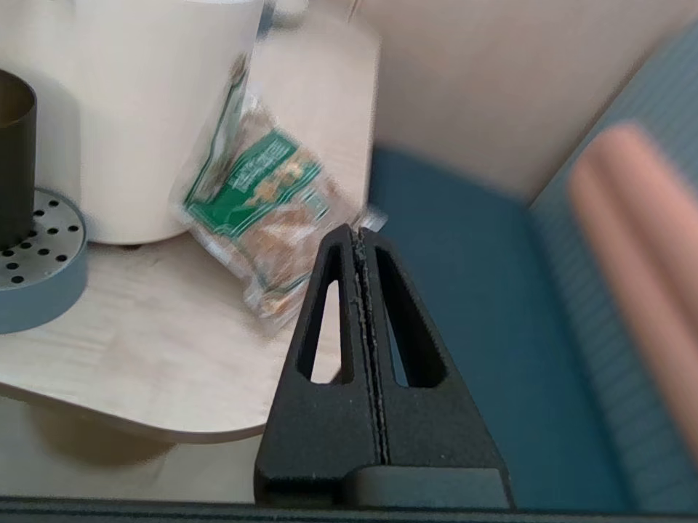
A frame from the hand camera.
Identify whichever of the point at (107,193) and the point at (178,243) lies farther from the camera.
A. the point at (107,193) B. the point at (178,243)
B
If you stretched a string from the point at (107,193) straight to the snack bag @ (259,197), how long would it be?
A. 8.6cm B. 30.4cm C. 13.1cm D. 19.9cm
C
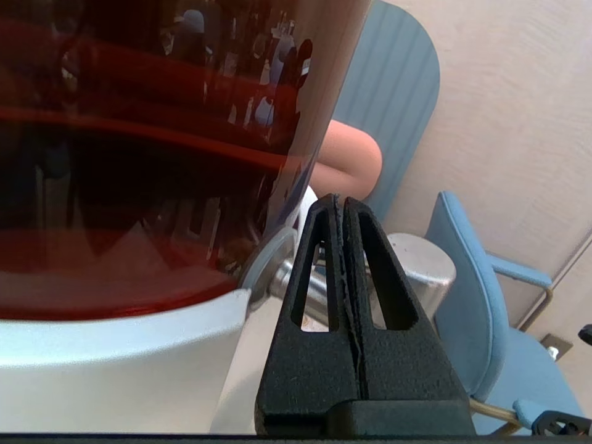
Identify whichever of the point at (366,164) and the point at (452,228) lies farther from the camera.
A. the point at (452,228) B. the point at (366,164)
B
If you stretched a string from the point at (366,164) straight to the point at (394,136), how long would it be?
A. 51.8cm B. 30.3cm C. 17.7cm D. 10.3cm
D
